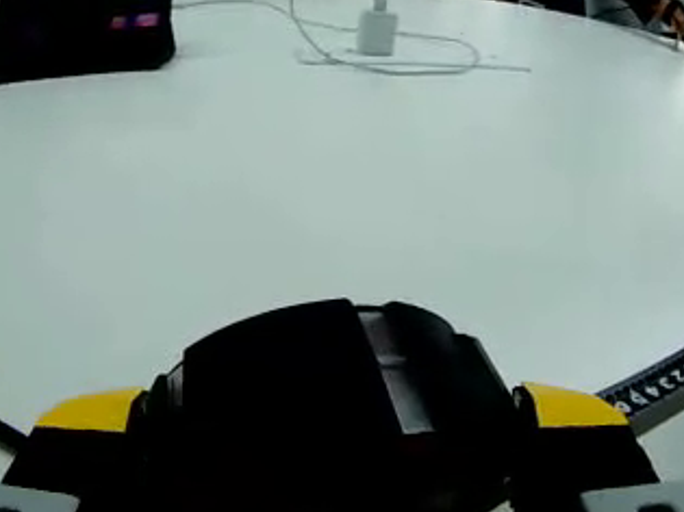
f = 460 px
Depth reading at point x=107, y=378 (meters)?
approx. 0.164 m
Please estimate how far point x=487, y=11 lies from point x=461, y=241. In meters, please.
approx. 0.881 m
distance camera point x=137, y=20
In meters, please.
approx. 0.418 m
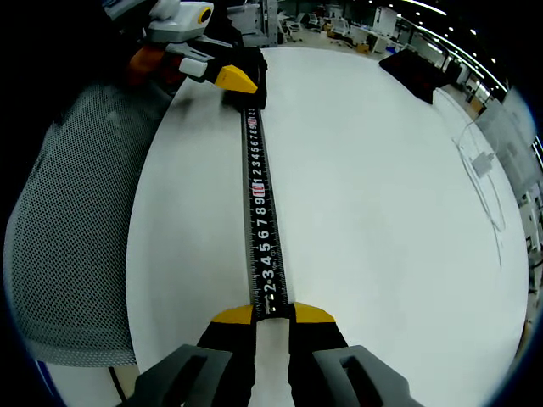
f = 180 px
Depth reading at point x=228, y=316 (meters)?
approx. 0.085 m
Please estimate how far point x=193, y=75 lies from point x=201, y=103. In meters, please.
approx. 0.072 m
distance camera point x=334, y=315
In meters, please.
approx. 0.119 m
